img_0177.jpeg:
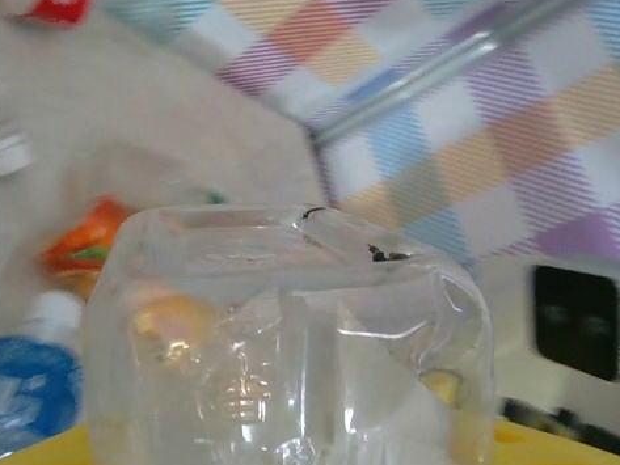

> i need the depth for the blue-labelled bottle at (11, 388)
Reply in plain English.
251 mm or so.
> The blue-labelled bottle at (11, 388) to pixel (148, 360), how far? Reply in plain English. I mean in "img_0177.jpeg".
The distance is about 235 mm.
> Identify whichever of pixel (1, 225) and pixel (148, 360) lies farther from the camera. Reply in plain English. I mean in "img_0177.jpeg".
Farther: pixel (1, 225)
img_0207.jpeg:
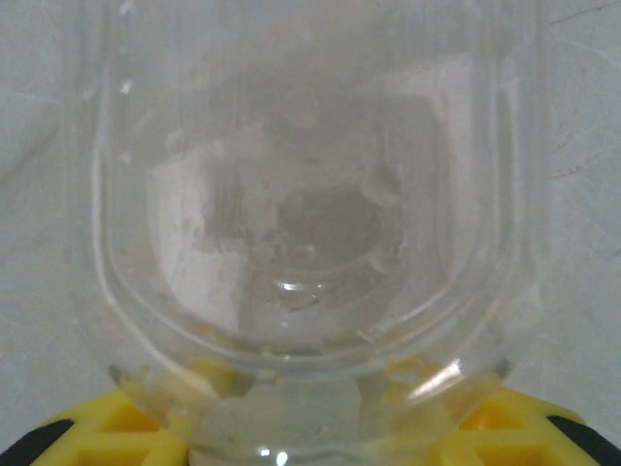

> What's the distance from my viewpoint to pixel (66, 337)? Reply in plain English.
95 mm or so.
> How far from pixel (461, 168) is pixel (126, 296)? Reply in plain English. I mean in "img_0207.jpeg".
89 mm or so.
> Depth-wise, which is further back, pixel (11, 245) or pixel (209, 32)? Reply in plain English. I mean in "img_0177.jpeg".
Pixel (209, 32) lies farther out.
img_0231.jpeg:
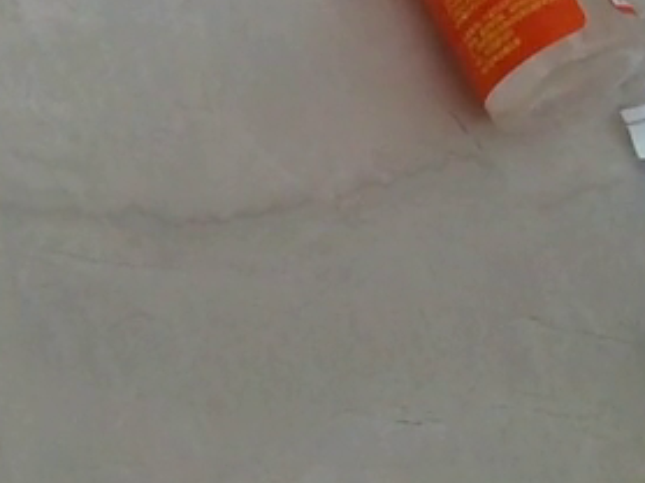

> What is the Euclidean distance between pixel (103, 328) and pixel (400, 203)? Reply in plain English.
The distance is about 114 mm.
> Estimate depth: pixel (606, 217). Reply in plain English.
The camera is 359 mm from pixel (606, 217).
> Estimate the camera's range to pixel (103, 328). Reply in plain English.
Looks like 251 mm.
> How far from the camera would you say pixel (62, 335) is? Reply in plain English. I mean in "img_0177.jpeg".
Around 294 mm.
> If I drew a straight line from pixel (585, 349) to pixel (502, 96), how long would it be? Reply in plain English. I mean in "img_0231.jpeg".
95 mm or so.
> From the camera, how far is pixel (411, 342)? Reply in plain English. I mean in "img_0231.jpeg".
Around 297 mm.
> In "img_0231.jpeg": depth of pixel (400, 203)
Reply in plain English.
Close to 314 mm.
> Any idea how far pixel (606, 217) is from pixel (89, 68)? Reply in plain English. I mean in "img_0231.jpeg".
Around 203 mm, point to point.
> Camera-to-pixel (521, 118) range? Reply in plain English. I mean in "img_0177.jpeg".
Depth: 739 mm.
